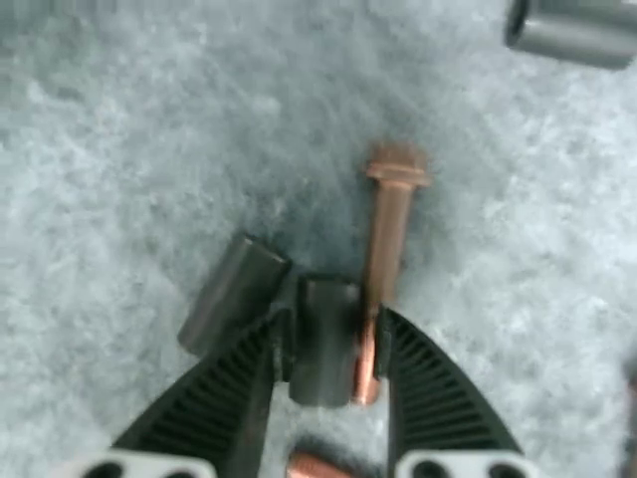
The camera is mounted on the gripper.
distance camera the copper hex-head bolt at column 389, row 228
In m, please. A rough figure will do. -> 0.13
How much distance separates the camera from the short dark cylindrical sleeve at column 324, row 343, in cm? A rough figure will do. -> 12
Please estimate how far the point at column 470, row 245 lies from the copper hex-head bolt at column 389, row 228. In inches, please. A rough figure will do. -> 1
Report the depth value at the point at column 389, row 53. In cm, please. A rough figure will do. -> 13
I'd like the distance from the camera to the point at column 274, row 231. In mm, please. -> 132
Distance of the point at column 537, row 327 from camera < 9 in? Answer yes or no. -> yes
